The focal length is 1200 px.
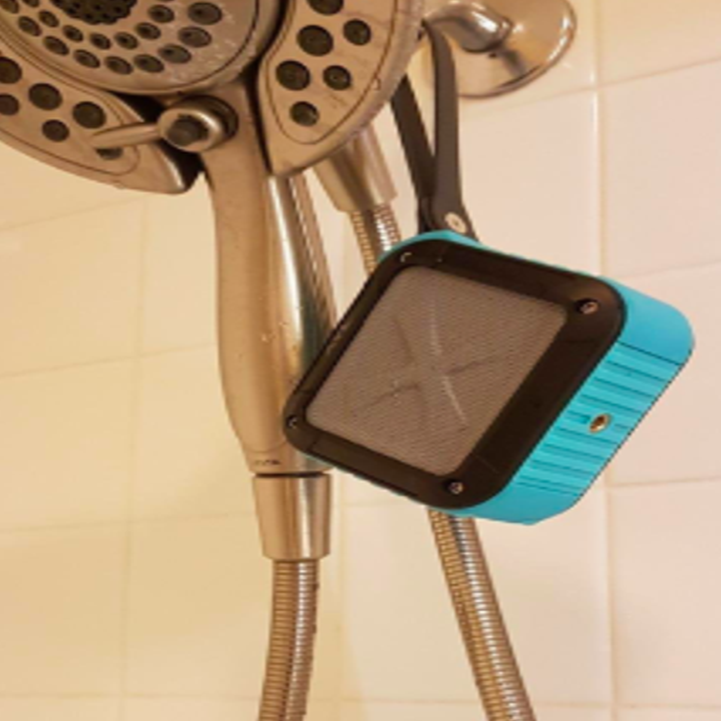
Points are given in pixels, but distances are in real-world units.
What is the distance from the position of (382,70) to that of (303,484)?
0.18m

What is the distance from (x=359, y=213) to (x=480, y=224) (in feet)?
0.57

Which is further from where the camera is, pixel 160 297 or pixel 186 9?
pixel 160 297

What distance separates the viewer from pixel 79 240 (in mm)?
862

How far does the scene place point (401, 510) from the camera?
69cm

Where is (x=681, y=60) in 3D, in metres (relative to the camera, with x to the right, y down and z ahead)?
(0.18, -0.16, 0.67)

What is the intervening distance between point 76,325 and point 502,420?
0.49 meters

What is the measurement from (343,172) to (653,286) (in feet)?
0.68

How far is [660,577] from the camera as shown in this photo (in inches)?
24.0

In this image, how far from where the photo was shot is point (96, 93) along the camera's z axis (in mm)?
500

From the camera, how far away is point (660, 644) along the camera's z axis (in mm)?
600

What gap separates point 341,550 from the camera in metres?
0.70

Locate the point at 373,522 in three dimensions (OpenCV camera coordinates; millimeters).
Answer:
(7, 94, 696)

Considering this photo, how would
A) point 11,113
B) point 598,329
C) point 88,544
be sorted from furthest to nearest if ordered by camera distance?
point 88,544 → point 11,113 → point 598,329

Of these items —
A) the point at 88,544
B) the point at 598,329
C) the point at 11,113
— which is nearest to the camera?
the point at 598,329

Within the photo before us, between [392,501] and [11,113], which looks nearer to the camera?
[11,113]

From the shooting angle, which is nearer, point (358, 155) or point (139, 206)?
point (358, 155)

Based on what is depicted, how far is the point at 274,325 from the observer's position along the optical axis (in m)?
0.51

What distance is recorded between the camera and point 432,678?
2.15 feet

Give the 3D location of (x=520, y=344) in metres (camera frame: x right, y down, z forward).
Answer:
(0.06, -0.01, 0.43)

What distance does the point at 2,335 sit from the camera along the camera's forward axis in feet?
2.88

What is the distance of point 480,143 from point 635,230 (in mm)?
116

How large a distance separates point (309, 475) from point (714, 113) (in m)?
0.31
